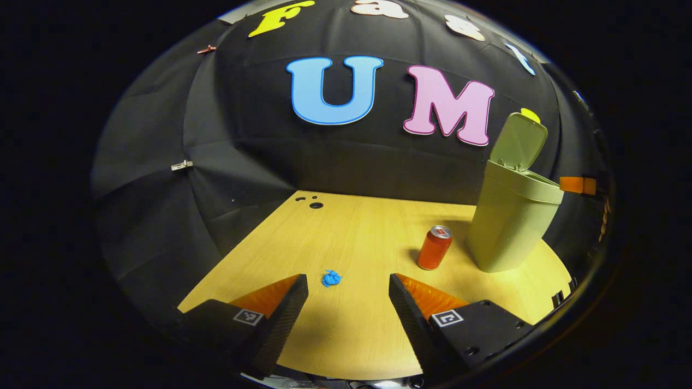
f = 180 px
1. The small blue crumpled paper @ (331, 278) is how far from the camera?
0.323 m
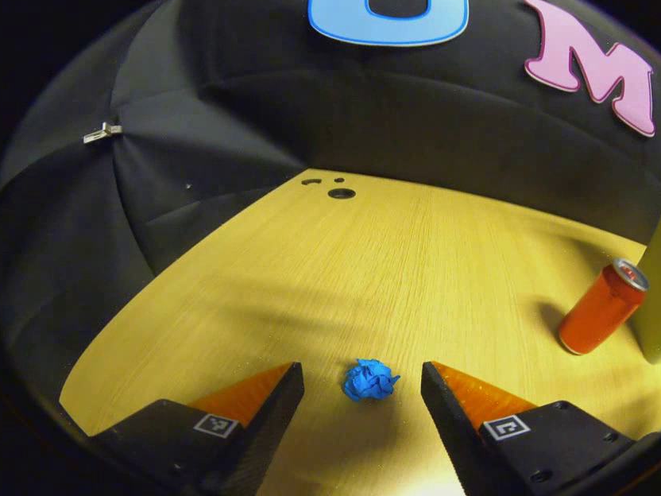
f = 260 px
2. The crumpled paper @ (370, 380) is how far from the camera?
0.163 m
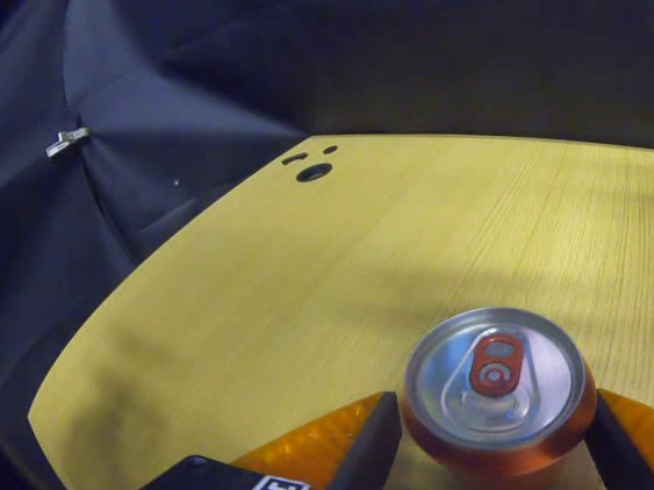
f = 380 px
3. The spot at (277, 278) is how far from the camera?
0.370 m
